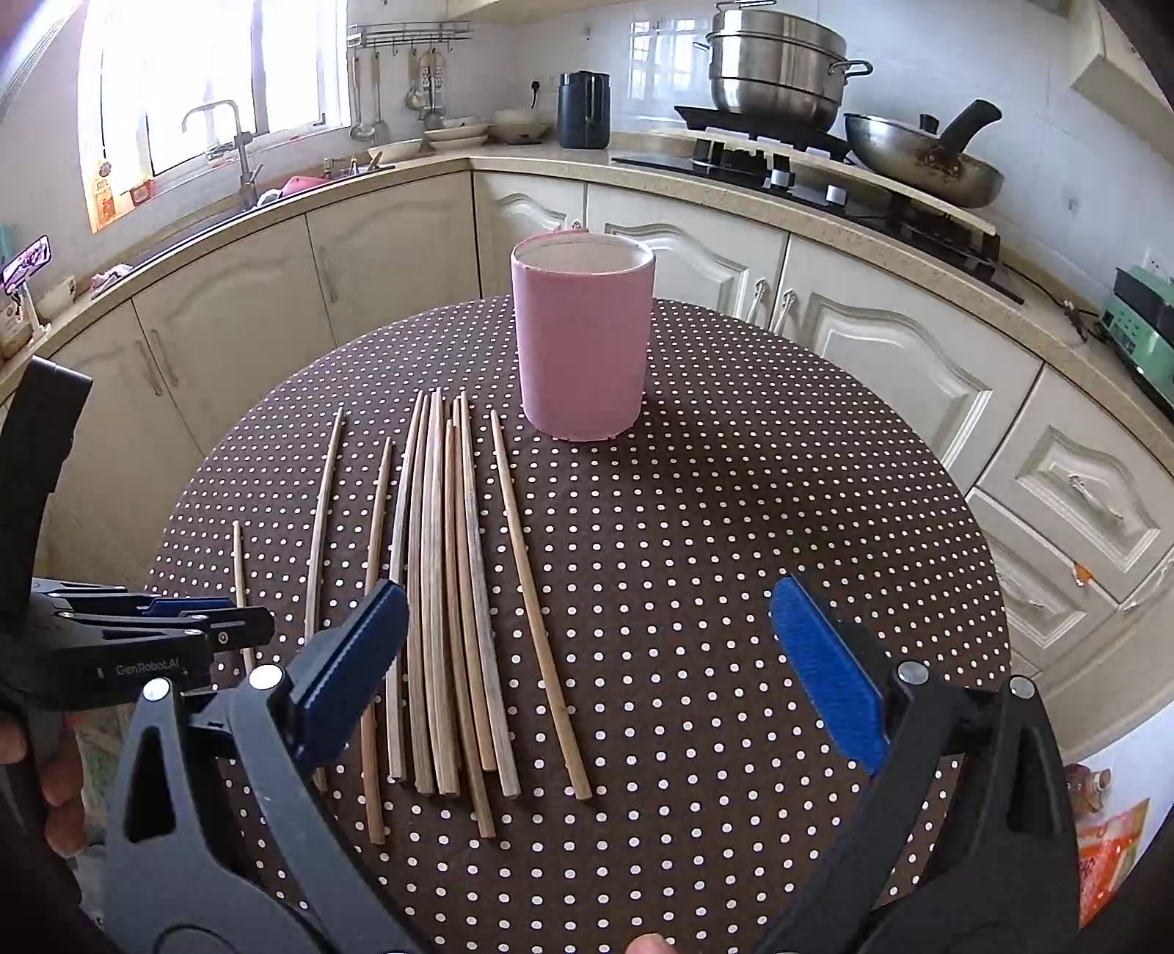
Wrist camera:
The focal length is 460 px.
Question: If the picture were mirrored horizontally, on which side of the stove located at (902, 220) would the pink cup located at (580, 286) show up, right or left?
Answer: Right.

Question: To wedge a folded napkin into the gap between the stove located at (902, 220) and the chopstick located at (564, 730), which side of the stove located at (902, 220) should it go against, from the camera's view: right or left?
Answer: Left.

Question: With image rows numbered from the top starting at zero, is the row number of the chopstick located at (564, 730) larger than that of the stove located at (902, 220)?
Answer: Yes.

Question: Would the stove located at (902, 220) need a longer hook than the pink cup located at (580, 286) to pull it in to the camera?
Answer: Yes.

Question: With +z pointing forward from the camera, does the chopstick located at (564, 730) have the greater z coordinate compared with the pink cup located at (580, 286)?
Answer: No.

